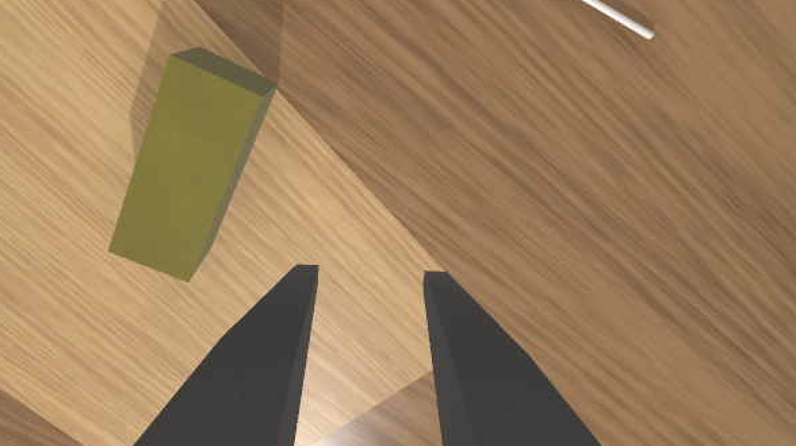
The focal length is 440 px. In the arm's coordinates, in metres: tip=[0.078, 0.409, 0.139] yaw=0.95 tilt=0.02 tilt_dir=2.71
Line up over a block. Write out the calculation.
Block: pixel (190, 161)
Spot straight below the gripper: (371, 176)
Gap right in the picture ≈ -0.089 m
Gap up in the picture ≈ 0.018 m
Picture right, in the arm's axes = (cos(yaw), sin(yaw)) = (cos(0.95), sin(0.95)) = (0.582, 0.813)
Picture up, in the arm's axes = (-sin(yaw), cos(yaw)) = (-0.813, 0.582)
Move = gap right × picture right + gap up × picture up = -0.089 × (0.582, 0.813) + 0.018 × (-0.813, 0.582) = (-0.066, -0.062) m
Goal = tip + move = (0.078, 0.409) + (-0.066, -0.062) = (0.012, 0.347) m
Distance to move = √((-0.066)² + (-0.062)²) = 0.091 m
Lined up before the move (within 0.02 m)? 0.091 ≥ 0.02, so no
